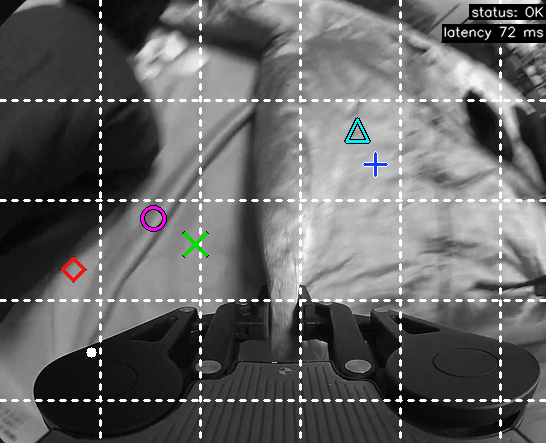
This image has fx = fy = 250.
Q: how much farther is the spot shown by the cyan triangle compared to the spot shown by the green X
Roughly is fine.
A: 4 cm
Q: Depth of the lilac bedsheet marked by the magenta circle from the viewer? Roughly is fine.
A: 19 cm
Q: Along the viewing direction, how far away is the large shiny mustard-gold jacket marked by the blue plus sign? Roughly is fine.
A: 24 cm
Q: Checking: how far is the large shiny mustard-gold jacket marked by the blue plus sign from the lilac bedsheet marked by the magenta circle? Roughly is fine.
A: 21 cm
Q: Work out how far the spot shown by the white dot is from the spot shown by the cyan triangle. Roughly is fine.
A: 26 cm
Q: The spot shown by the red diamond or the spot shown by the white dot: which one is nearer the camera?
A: The spot shown by the white dot
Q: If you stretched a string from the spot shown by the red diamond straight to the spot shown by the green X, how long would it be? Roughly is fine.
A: 11 cm
